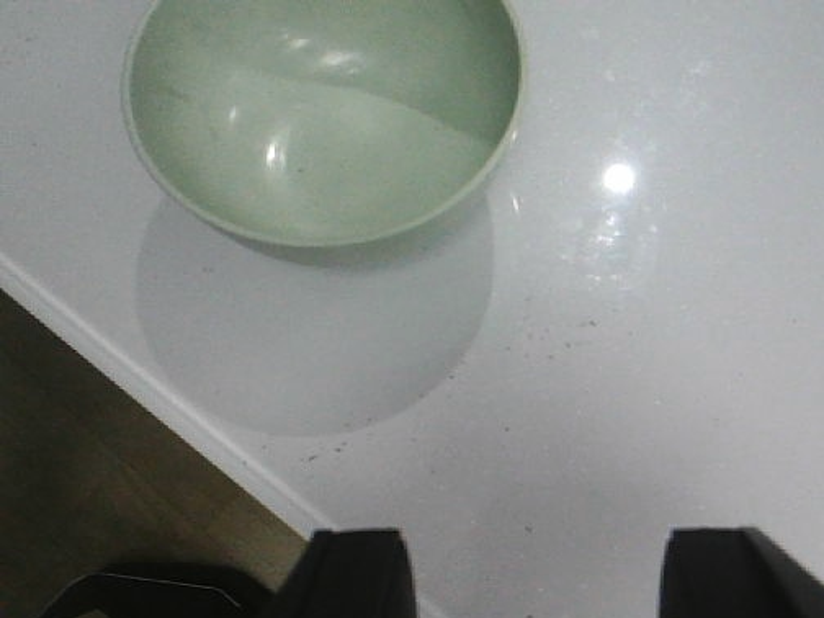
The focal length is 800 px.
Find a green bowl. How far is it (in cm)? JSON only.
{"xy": [311, 123], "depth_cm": 33.2}
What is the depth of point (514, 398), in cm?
30.3
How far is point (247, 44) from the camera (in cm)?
31.2
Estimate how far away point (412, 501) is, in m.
0.290
